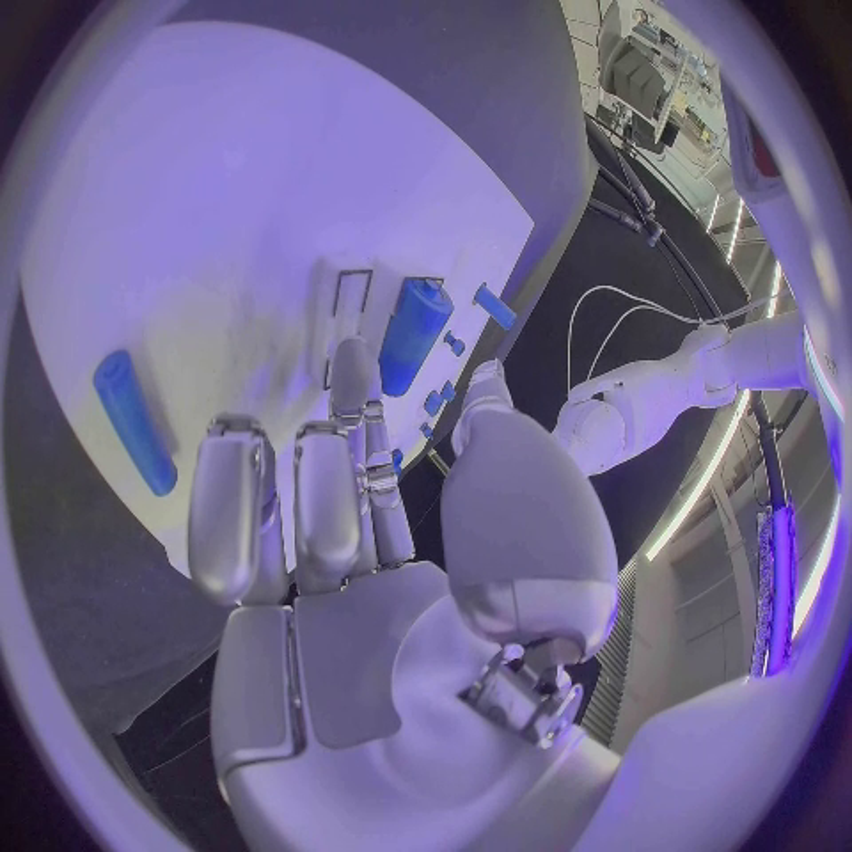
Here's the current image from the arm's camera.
Question: Quick check: width of the blue cylinder @ 410,332?
1: 1.2 inches
2: 2.3 inches
Answer: 1

